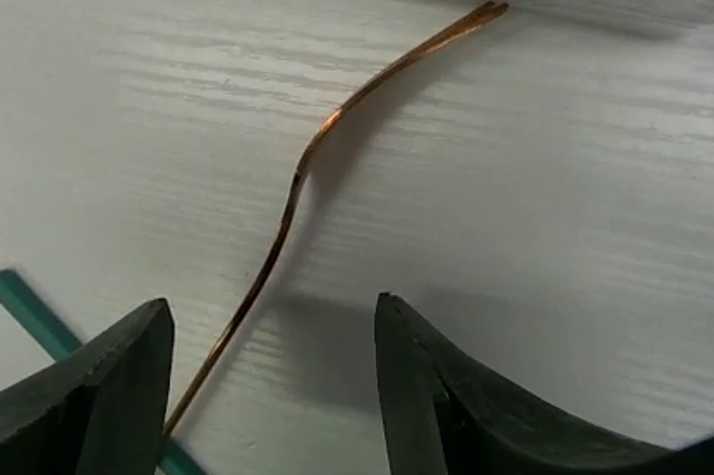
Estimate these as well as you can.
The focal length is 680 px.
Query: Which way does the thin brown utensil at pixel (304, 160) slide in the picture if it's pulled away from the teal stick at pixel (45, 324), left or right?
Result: right
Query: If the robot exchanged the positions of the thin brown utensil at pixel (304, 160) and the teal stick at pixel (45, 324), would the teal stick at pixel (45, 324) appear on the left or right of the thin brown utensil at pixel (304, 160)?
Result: right
